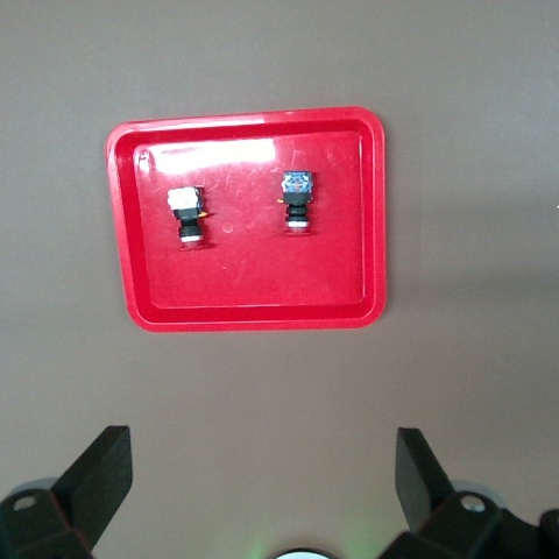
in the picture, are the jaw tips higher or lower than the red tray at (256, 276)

The jaw tips are lower in the picture.

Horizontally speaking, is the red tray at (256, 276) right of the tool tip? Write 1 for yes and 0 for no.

0

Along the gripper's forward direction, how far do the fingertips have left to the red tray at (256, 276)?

Looks like 43.8 cm.

